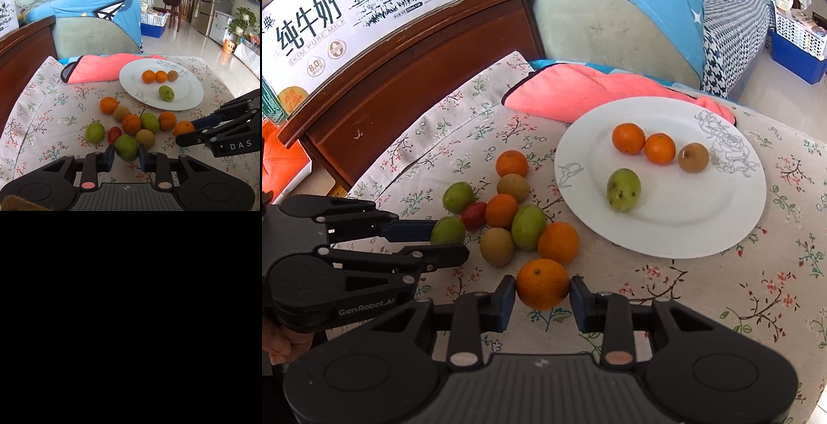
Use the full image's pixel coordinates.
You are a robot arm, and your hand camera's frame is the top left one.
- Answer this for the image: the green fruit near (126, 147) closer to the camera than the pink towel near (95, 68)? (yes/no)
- yes
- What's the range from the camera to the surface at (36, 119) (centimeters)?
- 22.5 cm
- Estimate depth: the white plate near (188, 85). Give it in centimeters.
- 30.4 cm
